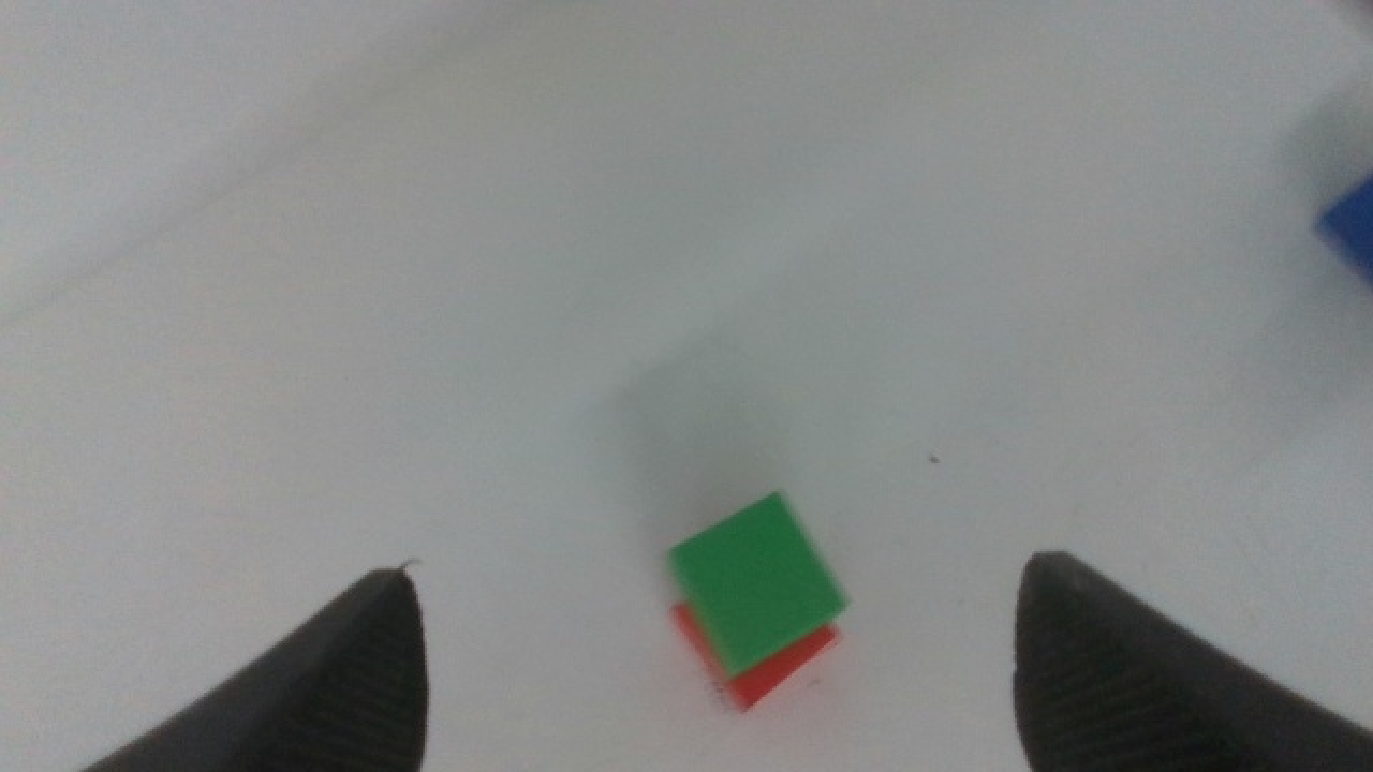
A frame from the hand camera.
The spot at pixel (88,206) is two inches above the table.
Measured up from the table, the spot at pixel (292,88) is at two inches.
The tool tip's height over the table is fourteen inches.
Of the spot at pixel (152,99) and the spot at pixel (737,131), the spot at pixel (152,99) is higher.
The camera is eighteen inches above the table.
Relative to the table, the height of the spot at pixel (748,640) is four inches.
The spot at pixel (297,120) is one inch above the table.
